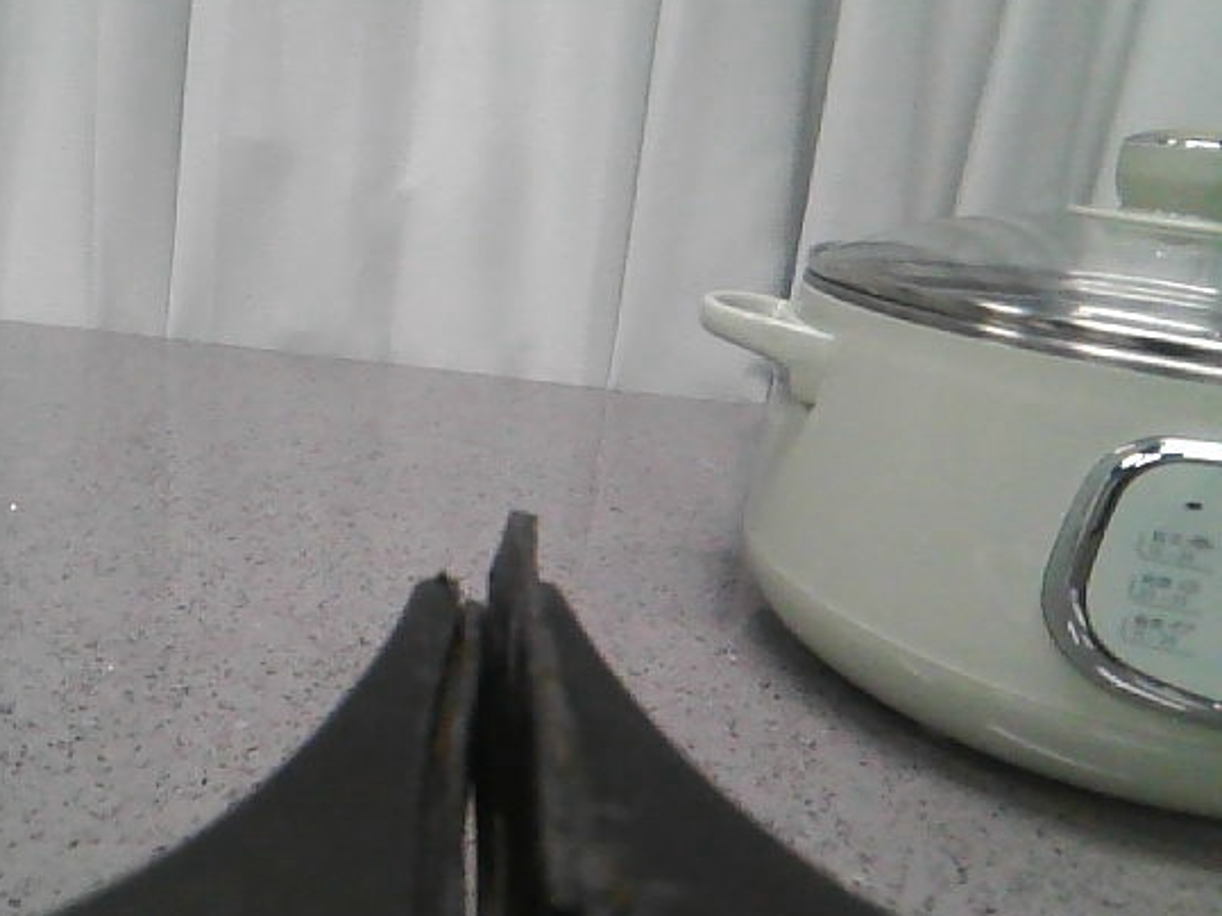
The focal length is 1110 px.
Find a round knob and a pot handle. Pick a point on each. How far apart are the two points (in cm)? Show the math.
Round knob: pixel (1168, 168), depth ≈ 36.7 cm
Pot handle: pixel (760, 323), depth ≈ 37.2 cm
Offset in the image plane ≈ 14.1 cm
Depth offset = 37.2 - 36.7 = 0.5 cm
Straight-line distance = sqrt(offset in the image plane^2 + depth offset^2) = sqrt(14.1^2 + 0.5^2) = 14.1 cm
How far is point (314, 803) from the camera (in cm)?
7.4
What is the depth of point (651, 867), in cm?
6.7
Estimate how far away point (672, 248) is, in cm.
76.0
